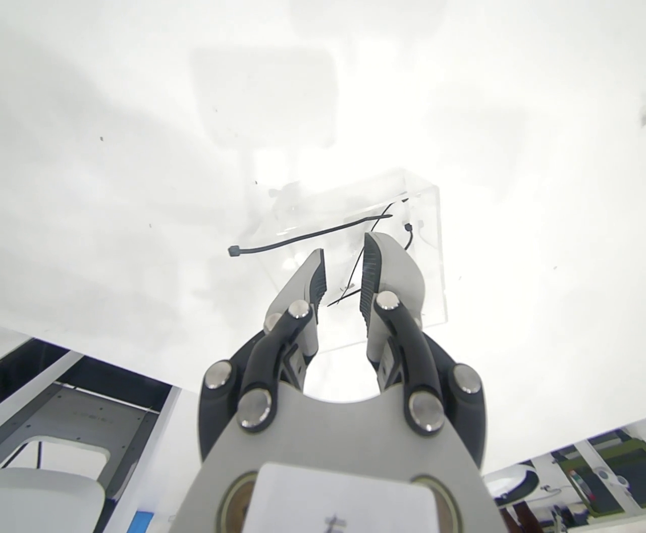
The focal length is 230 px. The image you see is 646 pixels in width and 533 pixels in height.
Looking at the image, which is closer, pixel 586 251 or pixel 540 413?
pixel 586 251

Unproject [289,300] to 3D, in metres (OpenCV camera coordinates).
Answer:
(-0.021, 0.020, 0.089)

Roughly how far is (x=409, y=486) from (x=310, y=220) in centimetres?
12.7

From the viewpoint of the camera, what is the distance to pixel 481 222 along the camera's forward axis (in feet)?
0.52

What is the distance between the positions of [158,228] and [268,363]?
13.4 cm

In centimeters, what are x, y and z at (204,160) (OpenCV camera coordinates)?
(-7.8, -5.0, 12.7)

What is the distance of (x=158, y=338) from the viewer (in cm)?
19.6

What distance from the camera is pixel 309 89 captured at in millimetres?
114

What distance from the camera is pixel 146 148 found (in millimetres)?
122

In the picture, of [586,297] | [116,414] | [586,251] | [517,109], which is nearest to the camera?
[517,109]

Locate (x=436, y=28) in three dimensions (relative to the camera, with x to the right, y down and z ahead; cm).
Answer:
(4.4, -10.3, 10.5)

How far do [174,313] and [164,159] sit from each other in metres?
0.12

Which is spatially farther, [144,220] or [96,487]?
[96,487]

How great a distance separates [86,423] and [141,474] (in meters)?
0.25

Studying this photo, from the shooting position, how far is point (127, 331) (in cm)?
19.0

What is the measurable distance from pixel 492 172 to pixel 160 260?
8.99 inches

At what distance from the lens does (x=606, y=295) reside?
0.20 m

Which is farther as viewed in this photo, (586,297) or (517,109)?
(586,297)

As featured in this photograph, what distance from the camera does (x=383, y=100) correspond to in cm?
11.8

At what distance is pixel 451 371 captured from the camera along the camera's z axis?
70mm

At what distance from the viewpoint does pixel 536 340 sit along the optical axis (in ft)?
0.75

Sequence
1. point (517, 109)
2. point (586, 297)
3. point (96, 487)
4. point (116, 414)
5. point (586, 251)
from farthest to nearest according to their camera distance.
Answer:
1. point (116, 414)
2. point (96, 487)
3. point (586, 297)
4. point (586, 251)
5. point (517, 109)

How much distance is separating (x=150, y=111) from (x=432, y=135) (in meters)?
0.15
